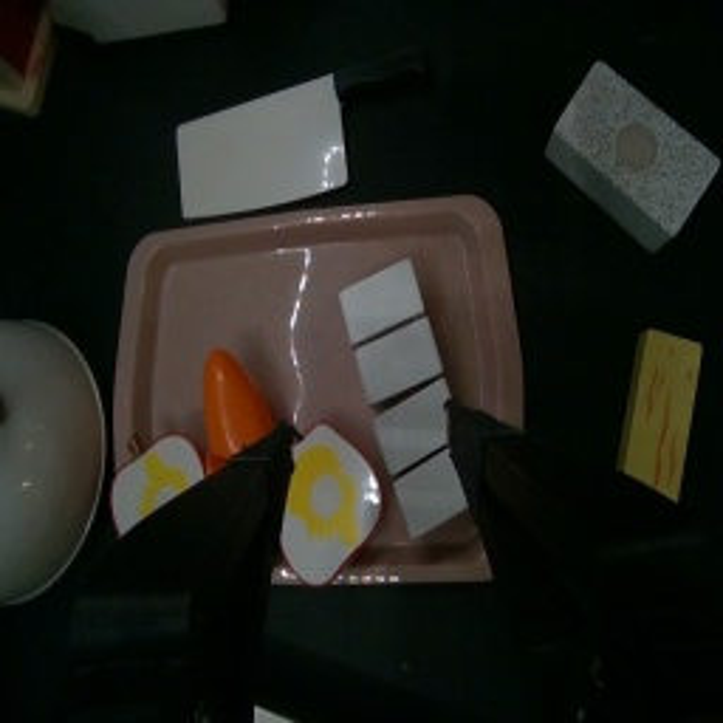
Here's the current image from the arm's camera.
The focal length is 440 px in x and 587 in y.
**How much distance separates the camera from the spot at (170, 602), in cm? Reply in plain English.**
The spot at (170, 602) is at a depth of 7.0 centimetres.

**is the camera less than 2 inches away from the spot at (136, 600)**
No

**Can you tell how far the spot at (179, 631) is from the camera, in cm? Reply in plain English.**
In this image, the depth of the spot at (179, 631) is roughly 6.9 centimetres.

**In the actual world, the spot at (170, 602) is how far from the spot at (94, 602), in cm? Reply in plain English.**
The vector from the spot at (170, 602) to the spot at (94, 602) has a length of 1.2 centimetres.

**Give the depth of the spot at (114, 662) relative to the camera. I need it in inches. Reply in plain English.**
The spot at (114, 662) sits 2.7 inches from the camera.

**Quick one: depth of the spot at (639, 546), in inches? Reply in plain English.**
The spot at (639, 546) appears at a camera distance of 2.8 inches.

